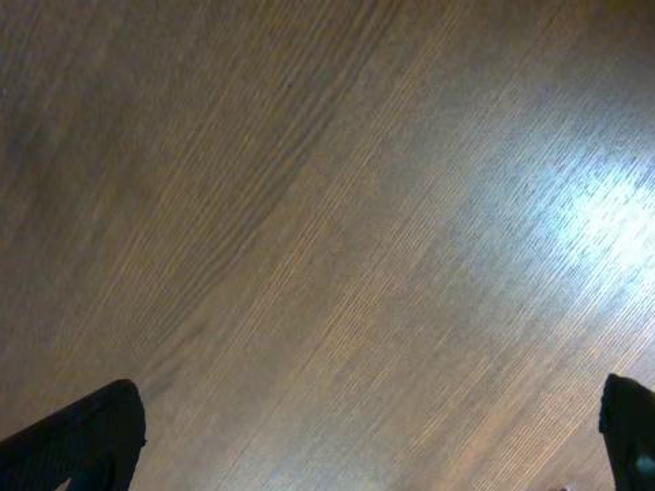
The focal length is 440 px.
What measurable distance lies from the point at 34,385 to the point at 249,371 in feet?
0.50

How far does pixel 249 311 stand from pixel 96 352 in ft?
0.37

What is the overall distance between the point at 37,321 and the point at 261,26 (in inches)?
9.76

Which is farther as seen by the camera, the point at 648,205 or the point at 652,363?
the point at 652,363

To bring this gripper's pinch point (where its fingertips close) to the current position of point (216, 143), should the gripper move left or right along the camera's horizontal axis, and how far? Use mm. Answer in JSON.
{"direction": "left", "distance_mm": 75}

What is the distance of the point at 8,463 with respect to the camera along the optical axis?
0.07 meters

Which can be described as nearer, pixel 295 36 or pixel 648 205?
pixel 295 36

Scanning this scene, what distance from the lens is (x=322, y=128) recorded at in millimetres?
279

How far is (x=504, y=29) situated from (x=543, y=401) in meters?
0.27

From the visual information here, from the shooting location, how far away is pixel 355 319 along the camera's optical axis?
31.2 cm

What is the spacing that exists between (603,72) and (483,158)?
0.09m

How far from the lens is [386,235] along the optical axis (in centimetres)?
29.6

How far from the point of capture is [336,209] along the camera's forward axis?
0.29 metres

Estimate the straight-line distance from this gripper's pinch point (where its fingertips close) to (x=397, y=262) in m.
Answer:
0.21

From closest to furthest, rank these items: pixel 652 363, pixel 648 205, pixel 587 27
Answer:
pixel 587 27
pixel 648 205
pixel 652 363

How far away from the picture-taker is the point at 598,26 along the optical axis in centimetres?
26.1

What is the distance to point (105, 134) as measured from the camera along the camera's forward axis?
0.28 m

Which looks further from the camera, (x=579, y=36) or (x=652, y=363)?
(x=652, y=363)

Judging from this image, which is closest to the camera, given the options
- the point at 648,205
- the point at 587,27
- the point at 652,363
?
the point at 587,27

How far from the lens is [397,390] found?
326 millimetres

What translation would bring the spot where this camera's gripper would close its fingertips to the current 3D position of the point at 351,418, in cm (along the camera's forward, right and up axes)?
(23.8, 1.3, -9.5)

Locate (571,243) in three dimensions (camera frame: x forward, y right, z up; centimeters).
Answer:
(29.6, 16.9, 0.1)

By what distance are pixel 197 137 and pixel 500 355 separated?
25.9cm

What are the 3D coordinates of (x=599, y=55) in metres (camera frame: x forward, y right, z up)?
(0.265, 0.171, 0.120)

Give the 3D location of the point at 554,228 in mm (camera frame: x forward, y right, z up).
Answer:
(293, 156, 12)

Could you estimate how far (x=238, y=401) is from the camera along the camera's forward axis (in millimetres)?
330

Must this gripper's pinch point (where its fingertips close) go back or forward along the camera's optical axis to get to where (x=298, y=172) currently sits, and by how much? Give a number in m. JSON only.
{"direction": "forward", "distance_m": 0.192}
